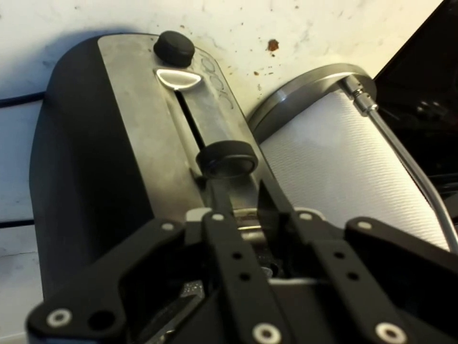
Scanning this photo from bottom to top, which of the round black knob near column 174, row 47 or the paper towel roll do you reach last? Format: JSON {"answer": "the round black knob"}
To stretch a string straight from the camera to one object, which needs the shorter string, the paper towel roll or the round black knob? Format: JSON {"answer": "the round black knob"}
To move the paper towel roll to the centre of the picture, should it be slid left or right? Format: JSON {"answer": "left"}
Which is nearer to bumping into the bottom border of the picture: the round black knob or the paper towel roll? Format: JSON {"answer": "the paper towel roll"}
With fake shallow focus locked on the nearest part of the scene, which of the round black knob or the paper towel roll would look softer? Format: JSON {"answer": "the paper towel roll"}
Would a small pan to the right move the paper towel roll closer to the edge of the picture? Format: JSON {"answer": "no"}
